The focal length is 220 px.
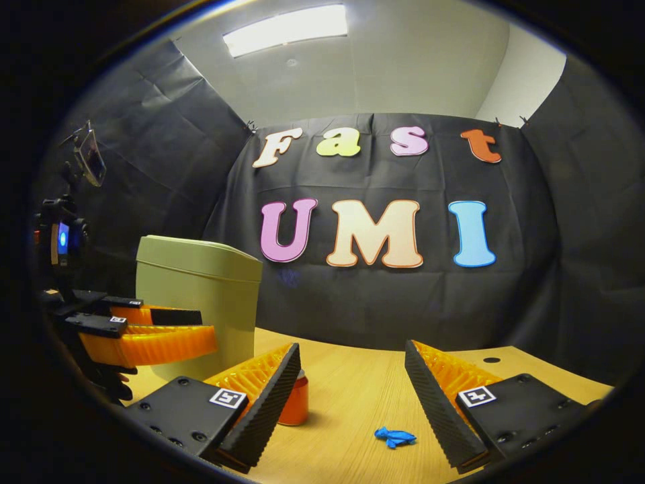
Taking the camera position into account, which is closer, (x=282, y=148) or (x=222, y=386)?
(x=222, y=386)

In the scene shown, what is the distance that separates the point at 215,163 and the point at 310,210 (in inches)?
31.92

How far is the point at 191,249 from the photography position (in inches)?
10.75

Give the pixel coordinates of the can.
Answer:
(295, 401)

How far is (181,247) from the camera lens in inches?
10.67

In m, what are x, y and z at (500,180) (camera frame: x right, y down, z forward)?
(0.781, -0.331, 0.666)

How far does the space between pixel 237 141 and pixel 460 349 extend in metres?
1.889

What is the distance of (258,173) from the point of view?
4.037ft

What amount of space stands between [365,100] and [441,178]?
4.203ft

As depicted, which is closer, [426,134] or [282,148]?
[426,134]

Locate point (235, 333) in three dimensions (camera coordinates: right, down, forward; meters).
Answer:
(-0.158, 0.176, 0.317)

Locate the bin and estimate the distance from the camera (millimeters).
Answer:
[199,296], 266 millimeters

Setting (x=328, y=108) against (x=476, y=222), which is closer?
(x=476, y=222)

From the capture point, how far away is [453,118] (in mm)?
869

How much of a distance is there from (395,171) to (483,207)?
0.433m

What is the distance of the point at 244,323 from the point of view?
0.357 meters

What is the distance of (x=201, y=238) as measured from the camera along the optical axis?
115.6 cm

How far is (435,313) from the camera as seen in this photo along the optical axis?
647 mm

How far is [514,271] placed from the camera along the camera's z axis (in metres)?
0.550
